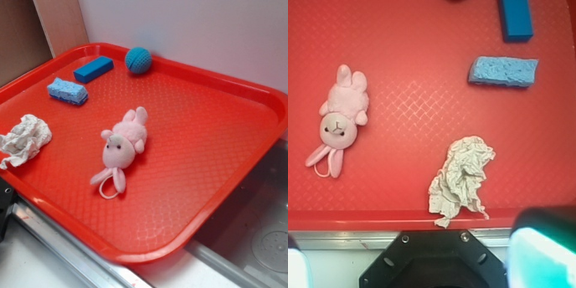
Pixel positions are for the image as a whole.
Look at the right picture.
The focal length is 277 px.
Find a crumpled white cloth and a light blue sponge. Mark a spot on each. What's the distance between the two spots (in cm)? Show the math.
Crumpled white cloth: at (462, 177), depth ≈ 26.8 cm
Light blue sponge: at (504, 71), depth ≈ 28.4 cm
Difference across the image ≈ 11.7 cm
Depth difference = 28.4 - 26.8 = 1.6 cm
Total distance = √(difference across the image² + depth difference²) = √(11.7² + 1.6²) = 11.8 cm
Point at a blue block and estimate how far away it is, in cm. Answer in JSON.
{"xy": [516, 14], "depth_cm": 29.6}
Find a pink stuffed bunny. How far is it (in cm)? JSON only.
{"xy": [342, 114], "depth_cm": 27.9}
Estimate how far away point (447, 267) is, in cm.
23.9
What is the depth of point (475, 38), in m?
0.31
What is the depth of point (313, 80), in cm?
30.2
